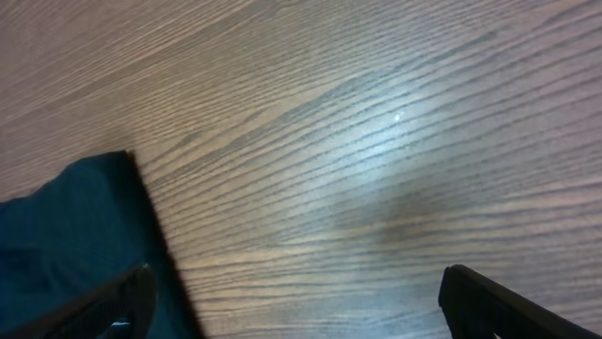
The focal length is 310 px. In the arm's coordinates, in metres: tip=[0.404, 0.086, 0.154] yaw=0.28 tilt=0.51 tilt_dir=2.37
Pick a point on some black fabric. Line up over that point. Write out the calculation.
Black fabric: pixel (80, 234)
Where the gripper would land: (351, 212)
Offset right in the image ≈ -0.286 m
Offset up in the image ≈ -0.036 m
Image right, in the arm's axes = (cos(yaw), sin(yaw)) = (cos(0.28), sin(0.28)) = (0.961, 0.276)
Image up, in the arm's axes = (-sin(yaw), cos(yaw)) = (-0.276, 0.961)
Move = offset right × image right + offset up × image up = -0.286 × (0.961, 0.276) + (-0.036) × (-0.276, 0.961) = (-0.265, -0.114) m
Target = tip + move = (0.404, 0.086) + (-0.265, -0.114) = (0.139, -0.028) m
Length of the move = √((-0.265)² + (-0.114)²) = 0.288 m
Already lined up (within 0.02 m)? 0.288 ≥ 0.02, so no
